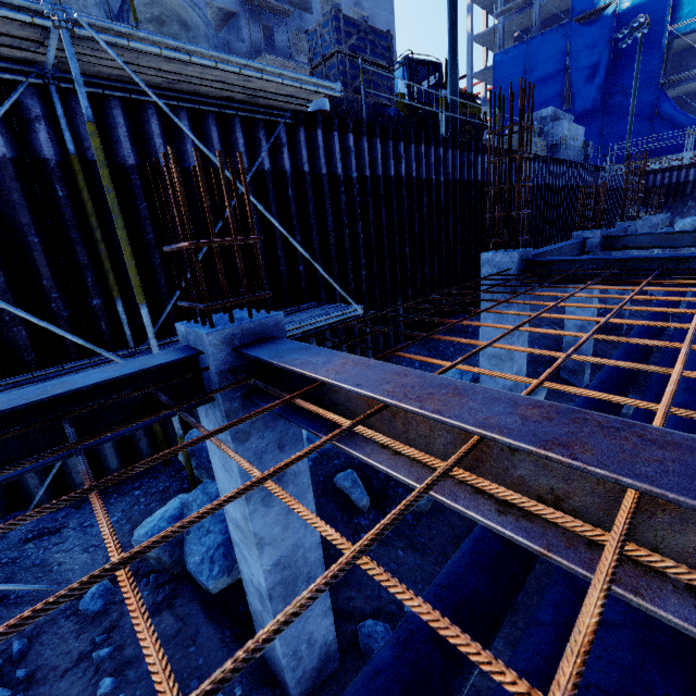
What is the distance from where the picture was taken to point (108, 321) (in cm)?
562

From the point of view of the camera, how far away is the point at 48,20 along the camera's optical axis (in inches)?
138

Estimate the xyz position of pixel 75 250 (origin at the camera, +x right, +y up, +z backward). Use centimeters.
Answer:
(-408, 146, -521)

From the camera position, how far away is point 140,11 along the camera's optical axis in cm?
628

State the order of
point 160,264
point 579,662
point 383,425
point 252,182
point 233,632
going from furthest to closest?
point 252,182 > point 160,264 > point 233,632 > point 383,425 > point 579,662

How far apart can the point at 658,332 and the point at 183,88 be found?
1268 centimetres

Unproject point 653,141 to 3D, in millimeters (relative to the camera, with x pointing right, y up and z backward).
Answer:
(29748, 20097, -33938)

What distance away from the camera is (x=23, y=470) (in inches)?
73.5

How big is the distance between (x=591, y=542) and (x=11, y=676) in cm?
550

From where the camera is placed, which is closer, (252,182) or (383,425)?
(383,425)

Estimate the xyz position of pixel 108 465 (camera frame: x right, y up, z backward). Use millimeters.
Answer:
(-4105, -2020, -5957)

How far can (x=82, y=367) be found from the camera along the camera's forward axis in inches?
205

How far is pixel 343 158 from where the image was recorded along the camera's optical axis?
8.54 meters

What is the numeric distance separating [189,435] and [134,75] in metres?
4.85

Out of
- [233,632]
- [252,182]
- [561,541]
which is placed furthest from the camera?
[252,182]

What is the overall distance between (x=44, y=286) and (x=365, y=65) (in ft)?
28.7

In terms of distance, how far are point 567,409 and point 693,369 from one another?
22.2 ft

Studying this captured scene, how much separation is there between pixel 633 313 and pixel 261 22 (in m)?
36.3

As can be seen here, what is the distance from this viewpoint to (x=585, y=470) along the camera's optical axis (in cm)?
93

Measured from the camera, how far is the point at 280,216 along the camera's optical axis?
7605 mm

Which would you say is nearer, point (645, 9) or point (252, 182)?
point (252, 182)

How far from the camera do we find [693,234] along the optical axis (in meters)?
7.71

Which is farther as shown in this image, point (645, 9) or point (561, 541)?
point (645, 9)
